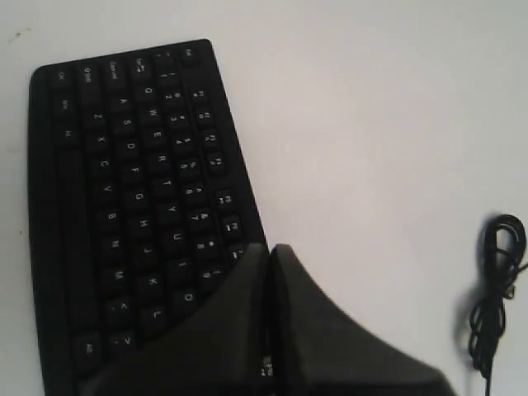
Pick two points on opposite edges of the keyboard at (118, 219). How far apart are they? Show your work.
Physical span ≈ 14.4 cm
Edge pixels: (31, 234), (253, 198)
Span in the image = √((253 - 31)² + (234 - 198)²) = 225 px
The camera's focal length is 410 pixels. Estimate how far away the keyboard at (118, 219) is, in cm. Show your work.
Depth = focal length · physical span / span in the image = 410 · 14.4 / 225 = 26.2 cm
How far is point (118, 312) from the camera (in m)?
0.240
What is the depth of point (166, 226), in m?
0.263
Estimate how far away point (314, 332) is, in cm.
7.0
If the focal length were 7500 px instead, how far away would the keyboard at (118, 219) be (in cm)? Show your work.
Depth = focal length · physical span / span in the image = 7500 · 14.4 / 225 = 480.0 cm
